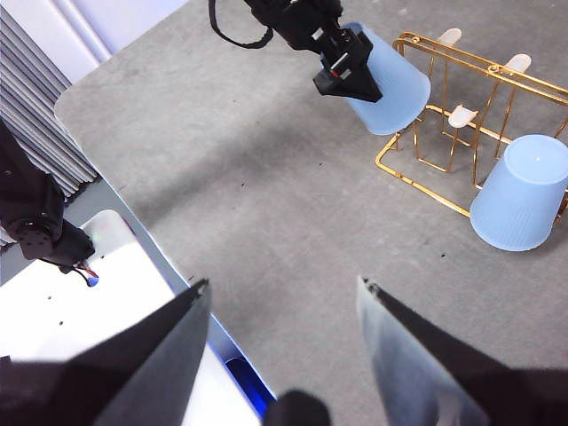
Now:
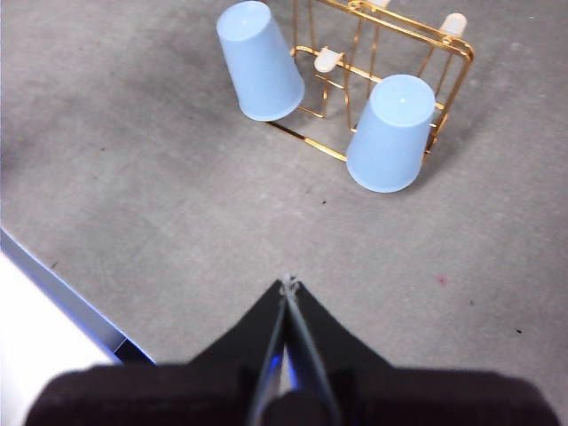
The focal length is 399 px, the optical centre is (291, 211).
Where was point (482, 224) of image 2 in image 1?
out of view
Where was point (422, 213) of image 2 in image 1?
[551, 280]
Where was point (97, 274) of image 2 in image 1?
[224, 292]
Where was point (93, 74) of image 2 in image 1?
[242, 121]
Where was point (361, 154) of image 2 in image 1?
[488, 208]
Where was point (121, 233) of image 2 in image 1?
[248, 259]
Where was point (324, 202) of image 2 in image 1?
[443, 255]
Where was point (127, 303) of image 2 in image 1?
[246, 322]
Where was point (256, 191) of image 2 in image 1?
[374, 236]
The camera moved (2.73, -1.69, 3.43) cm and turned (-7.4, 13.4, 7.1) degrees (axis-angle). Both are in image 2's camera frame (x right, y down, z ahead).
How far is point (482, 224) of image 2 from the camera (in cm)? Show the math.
Same point in image 1: out of view, so can't triangulate
Estimated depth ≈ 46.0 cm
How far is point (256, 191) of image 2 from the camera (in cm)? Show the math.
Same point in image 1: (374, 236)
Lens distortion: small
Corrected for the turn = (374, 236) rotated by (7.4, -13.4, -7.1) degrees = (279, 180)
Disparity in x = 279 - 256 = 23 px
Pixels from centre = 279 - 291 = -12 px
Depth = (focal length × move right - pixels from centre × move ahead) / disparity = (399 × 2.73 - (-12) × 3.43) / 23 = (1089.27 - (-41.16)) / 23 = 1130.43 / 23 = 49.1 cm
